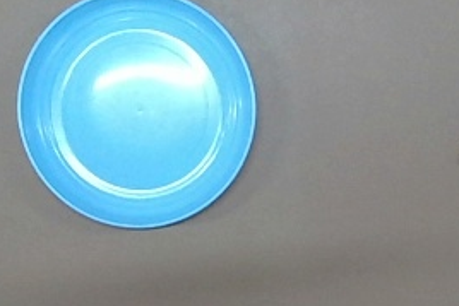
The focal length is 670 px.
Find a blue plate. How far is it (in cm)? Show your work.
Location: (137, 88)
Endpoints: (51, 23), (221, 192)
Size in pixels = √((221 − 51)² + (192 − 23)²) = 240 px
Actual size ≈ 19.8 cm
Distance from the camera = focal length × actual size / size in pixels = 670 × 19.8 / 240 = 55.3 cm
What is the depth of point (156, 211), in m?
0.572
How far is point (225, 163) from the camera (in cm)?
56.6
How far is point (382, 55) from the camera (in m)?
0.571
